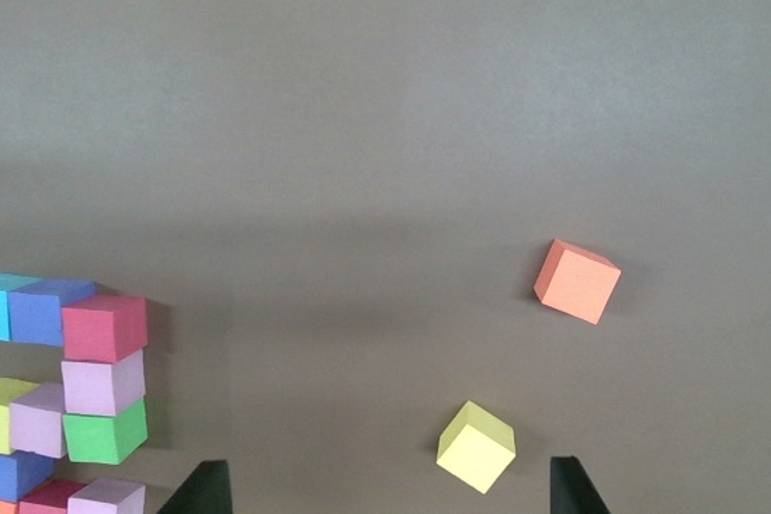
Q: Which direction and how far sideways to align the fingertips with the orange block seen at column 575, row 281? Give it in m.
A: right by 0.157 m
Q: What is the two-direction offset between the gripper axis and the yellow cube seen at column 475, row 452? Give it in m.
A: right by 0.066 m / down by 0.184 m
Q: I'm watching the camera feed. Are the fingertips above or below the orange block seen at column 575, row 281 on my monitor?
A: below
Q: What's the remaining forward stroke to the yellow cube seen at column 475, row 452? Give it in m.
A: about 0.396 m
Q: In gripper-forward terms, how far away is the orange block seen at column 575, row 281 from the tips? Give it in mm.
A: about 364 mm
